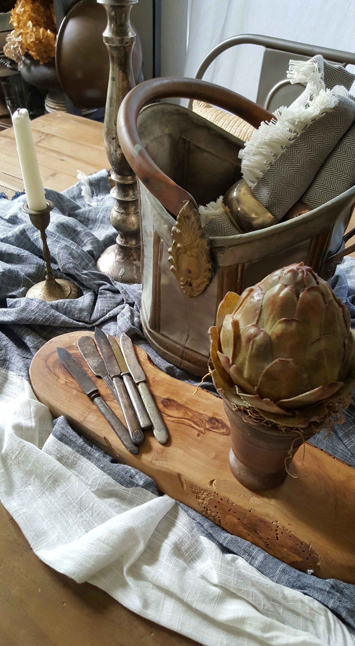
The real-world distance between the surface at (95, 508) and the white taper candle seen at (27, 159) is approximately 53.6 centimetres.
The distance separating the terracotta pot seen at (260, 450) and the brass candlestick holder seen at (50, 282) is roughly 55.7 centimetres.
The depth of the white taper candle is 99.1 centimetres.
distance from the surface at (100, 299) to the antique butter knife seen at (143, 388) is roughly 28.1 centimetres
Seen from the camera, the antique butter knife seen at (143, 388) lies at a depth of 89.9 centimetres.
